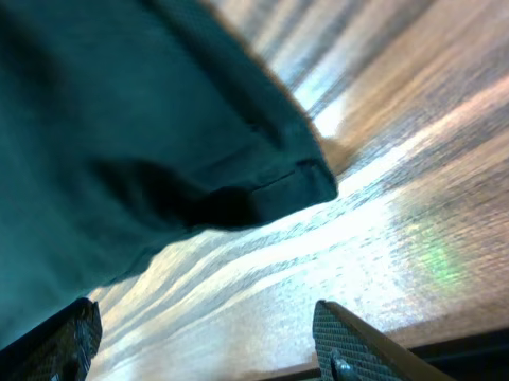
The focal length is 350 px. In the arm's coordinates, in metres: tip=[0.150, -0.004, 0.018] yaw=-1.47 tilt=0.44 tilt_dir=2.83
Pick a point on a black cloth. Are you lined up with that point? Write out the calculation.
Black cloth: pixel (88, 133)
Going straight down, the gripper lands at: (224, 226)
Gap right in the image ≈ -0.040 m
Gap up in the image ≈ 0.032 m
Image right, in the arm's axes = (cos(yaw), sin(yaw)) = (cos(-1.47), sin(-1.47)) = (0.101, -0.995)
Image up, in the arm's axes = (-sin(yaw), cos(yaw)) = (0.995, 0.101)
Move = gap right × image right + gap up × image up = -0.040 × (0.101, -0.995) + 0.032 × (0.995, 0.101) = (0.028, 0.043) m
Goal = tip + move = (0.150, -0.004) + (0.028, 0.043) = (0.178, 0.039) m
Distance to move = √(0.028² + 0.043²) = 0.051 m
Lined up (within 0.02 m)? 0.051 ≥ 0.02, so no
